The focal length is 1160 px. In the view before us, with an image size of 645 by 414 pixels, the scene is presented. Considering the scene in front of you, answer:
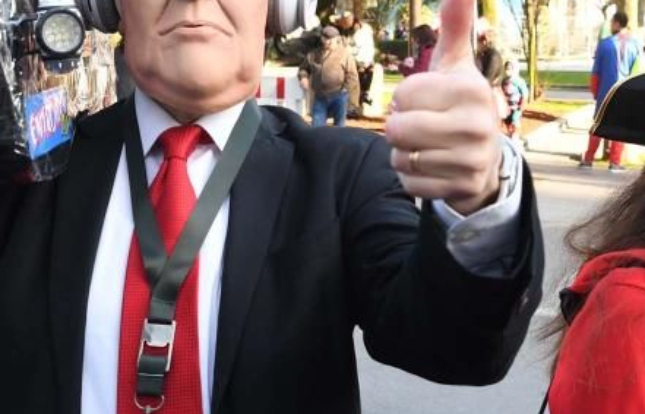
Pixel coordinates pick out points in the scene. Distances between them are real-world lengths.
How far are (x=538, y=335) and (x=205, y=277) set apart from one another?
739mm

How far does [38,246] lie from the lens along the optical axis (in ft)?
5.14

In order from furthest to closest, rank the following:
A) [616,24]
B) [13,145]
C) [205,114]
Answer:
[616,24]
[205,114]
[13,145]

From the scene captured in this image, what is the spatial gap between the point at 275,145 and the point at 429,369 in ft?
1.32

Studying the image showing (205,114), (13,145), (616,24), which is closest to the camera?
(13,145)

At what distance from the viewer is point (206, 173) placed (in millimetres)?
1618

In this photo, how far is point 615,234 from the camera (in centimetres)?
188

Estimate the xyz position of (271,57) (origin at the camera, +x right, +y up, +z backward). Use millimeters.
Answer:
(-1053, 3045, -23616)

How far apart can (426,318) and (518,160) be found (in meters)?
0.23

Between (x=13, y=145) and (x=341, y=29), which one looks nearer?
(x=13, y=145)

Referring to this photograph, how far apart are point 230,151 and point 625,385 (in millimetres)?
628

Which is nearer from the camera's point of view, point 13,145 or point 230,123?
point 13,145

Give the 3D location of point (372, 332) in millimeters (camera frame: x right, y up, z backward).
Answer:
(64, -164, -1512)

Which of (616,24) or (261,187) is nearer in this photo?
(261,187)

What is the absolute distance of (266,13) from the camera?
169 centimetres

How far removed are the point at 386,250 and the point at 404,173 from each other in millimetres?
290

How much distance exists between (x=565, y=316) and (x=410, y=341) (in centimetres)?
48

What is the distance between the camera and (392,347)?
4.91 feet

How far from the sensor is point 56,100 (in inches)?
60.1

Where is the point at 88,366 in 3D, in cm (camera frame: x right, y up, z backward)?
(-31, -21, -152)

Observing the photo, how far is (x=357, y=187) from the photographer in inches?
63.2

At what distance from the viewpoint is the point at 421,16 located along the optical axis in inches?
567

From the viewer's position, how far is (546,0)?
37.9 m
